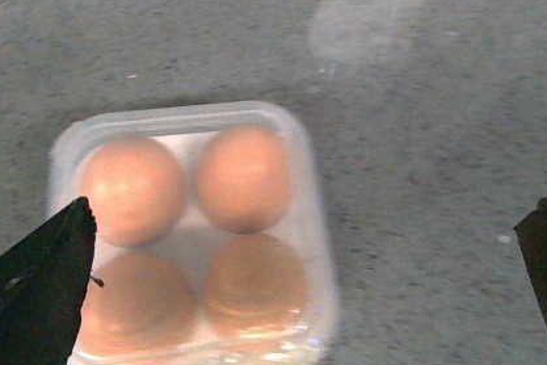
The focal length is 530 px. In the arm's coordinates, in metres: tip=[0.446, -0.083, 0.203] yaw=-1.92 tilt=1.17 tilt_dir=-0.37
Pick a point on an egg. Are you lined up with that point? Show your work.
Egg: at (134, 177)
Where the gripper would land, going straight down: (266, 339)
Gap right in the image ≈ -0.050 m
Gap up in the image ≈ 0.051 m
Image right, in the arm's axes = (cos(yaw), sin(yaw)) = (cos(-1.92), sin(-1.92)) = (-0.342, -0.940)
Image up, in the arm's axes = (-sin(yaw), cos(yaw)) = (0.940, -0.342)
Move = gap right × image right + gap up × image up = -0.050 × (-0.342, -0.940) + 0.051 × (0.940, -0.342) = (0.065, 0.030) m
New position = tip + move = (0.446, -0.083) + (0.065, 0.030) = (0.511, -0.053) m
Length of the move = √(0.065² + 0.030²) = 0.072 m
Lined up (within 0.02 m)? 0.072 ≥ 0.02, so no
